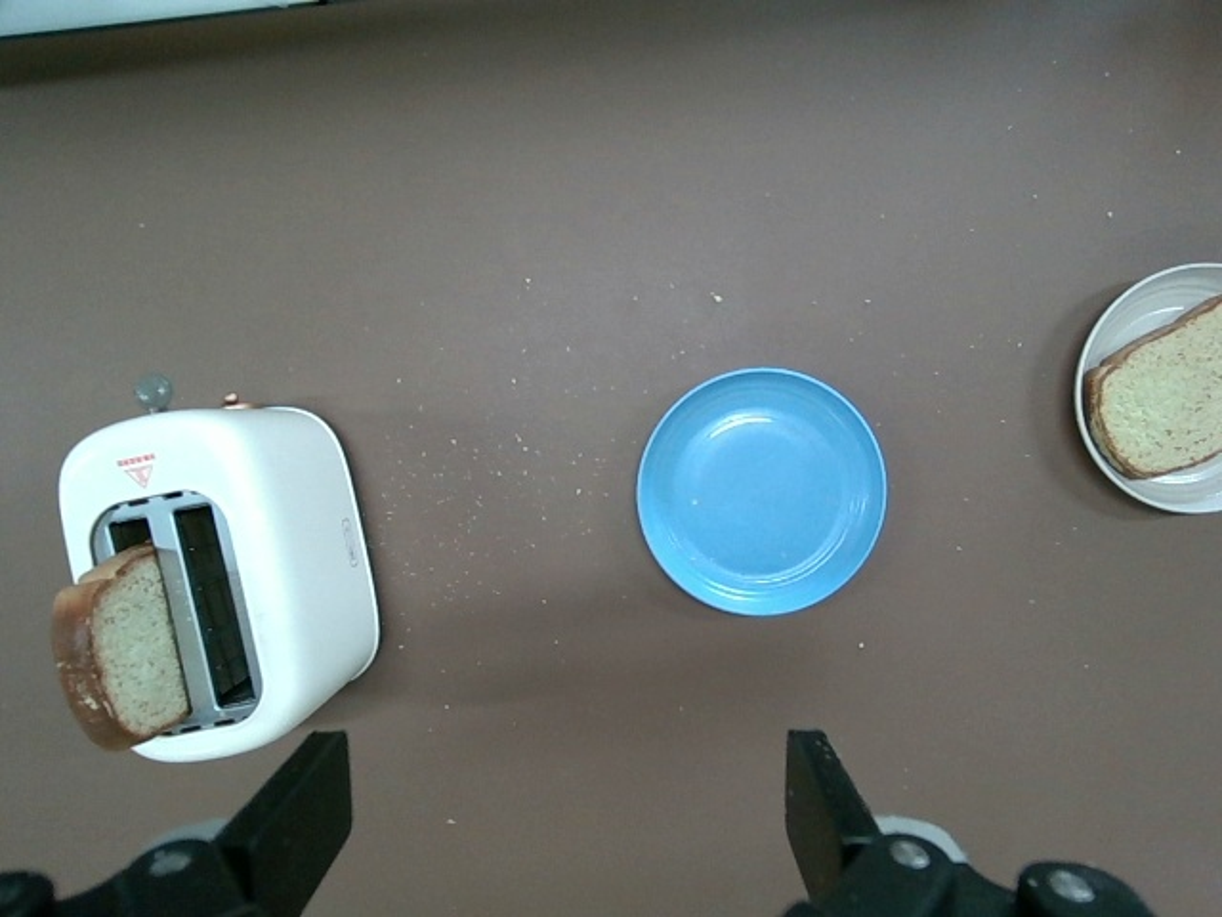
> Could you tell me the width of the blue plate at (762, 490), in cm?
19.8 cm.
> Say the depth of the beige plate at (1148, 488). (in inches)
23.3 in.
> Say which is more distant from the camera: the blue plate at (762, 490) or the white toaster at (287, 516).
The blue plate.
